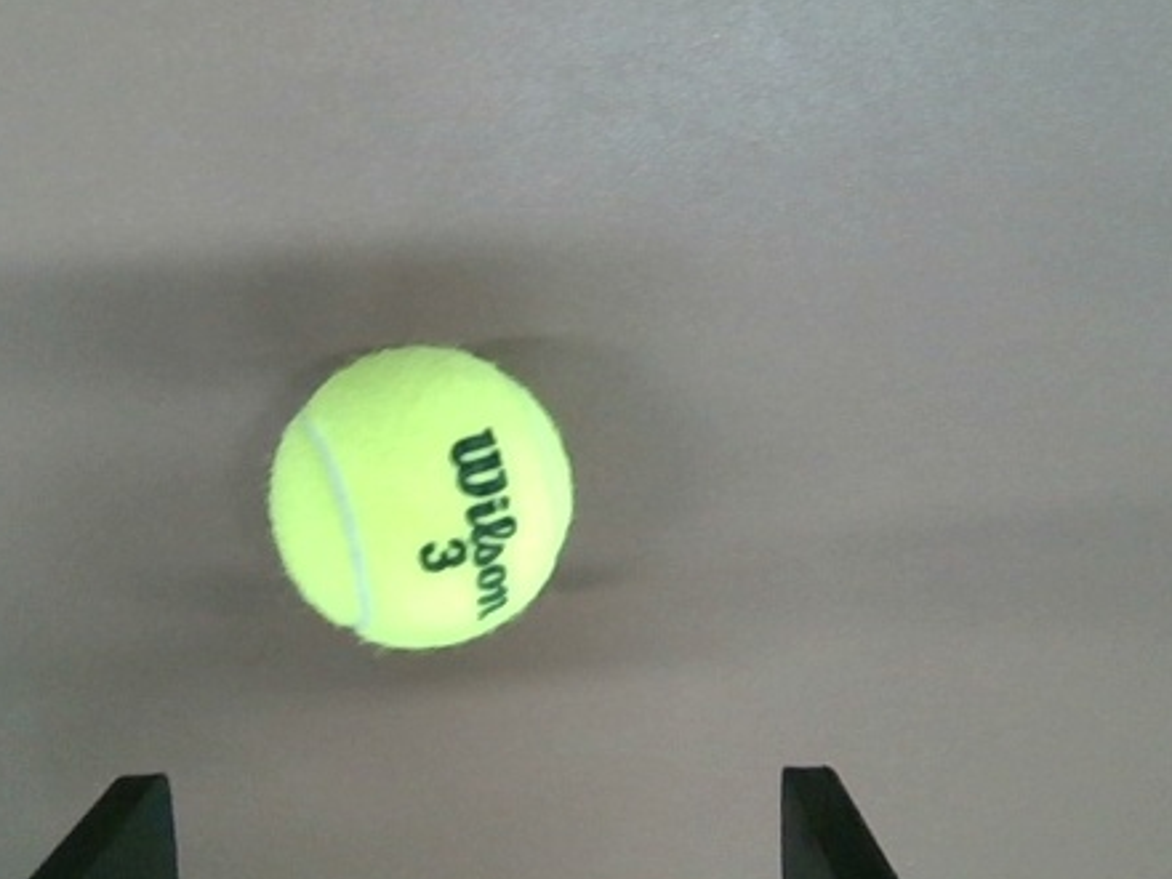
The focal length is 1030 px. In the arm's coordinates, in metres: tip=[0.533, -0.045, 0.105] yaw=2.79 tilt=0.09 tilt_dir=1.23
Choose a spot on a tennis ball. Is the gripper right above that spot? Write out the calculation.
Tennis ball: pixel (419, 483)
Spot straight below the gripper: (494, 627)
Offset right in the picture ≈ -0.015 m
Offset up in the picture ≈ 0.034 m
Picture right, in the arm's axes = (cos(yaw), sin(yaw)) = (cos(2.79), sin(2.79)) = (-0.939, 0.344)
Picture up, in the arm's axes = (-sin(yaw), cos(yaw)) = (-0.344, -0.939)
Move = offset right × picture right + offset up × picture up = -0.015 × (-0.939, 0.344) + 0.034 × (-0.344, -0.939) = (0.002, -0.037) m
Target = tip + move = (0.533, -0.045) + (0.002, -0.037) = (0.535, -0.082) m
Distance to move = √(0.002² + (-0.037)²) = 0.037 m
Lined up (within 0.02 m)? 0.037 ≥ 0.02, so no
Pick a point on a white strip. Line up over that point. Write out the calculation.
White strip: pixel (336, 478)
Spot straight below the gripper: (494, 627)
Offset right in the picture ≈ -0.032 m
Offset up in the picture ≈ 0.035 m
Picture right, in the arm's axes = (cos(yaw), sin(yaw)) = (cos(2.79), sin(2.79)) = (-0.939, 0.344)
Picture up, in the arm's axes = (-sin(yaw), cos(yaw)) = (-0.344, -0.939)
Move = offset right × picture right + offset up × picture up = -0.032 × (-0.939, 0.344) + 0.035 × (-0.344, -0.939) = (0.018, -0.044) m
Target = tip + move = (0.533, -0.045) + (0.018, -0.044) = (0.551, -0.089) m
Distance to move = √(0.018² + (-0.044)²) = 0.048 m
Lined up before the move (within 0.02 m)? 0.048 ≥ 0.02, so no
